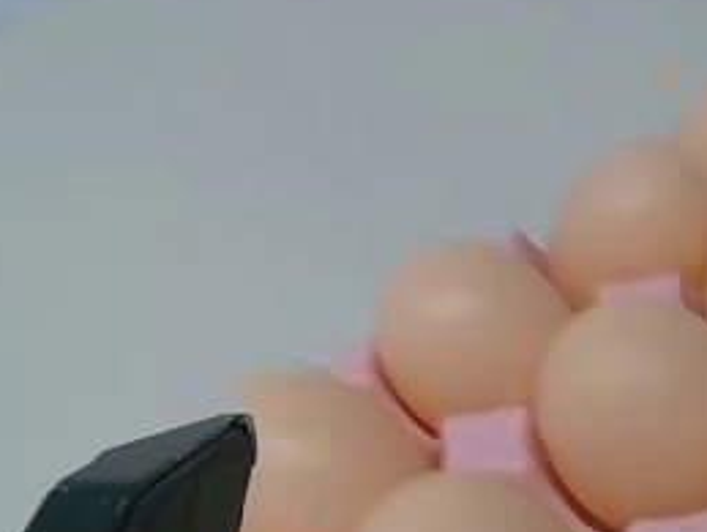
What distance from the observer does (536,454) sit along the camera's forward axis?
0.190 m

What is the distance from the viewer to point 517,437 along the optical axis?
0.191 meters

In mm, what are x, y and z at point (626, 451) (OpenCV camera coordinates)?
(46, 31, 178)

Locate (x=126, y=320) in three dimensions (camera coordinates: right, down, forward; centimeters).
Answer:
(-6.5, 1.7, 32.7)

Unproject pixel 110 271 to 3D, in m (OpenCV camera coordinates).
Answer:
(-0.075, 0.003, 0.354)

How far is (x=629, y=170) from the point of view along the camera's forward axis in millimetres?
234

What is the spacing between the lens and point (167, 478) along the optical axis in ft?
0.272

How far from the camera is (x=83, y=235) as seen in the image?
0.377 m

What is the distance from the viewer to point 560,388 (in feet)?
0.615

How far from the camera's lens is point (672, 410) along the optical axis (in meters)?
0.177

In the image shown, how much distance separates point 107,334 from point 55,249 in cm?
6.3

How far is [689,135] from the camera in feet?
0.850

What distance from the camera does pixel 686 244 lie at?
0.723 ft
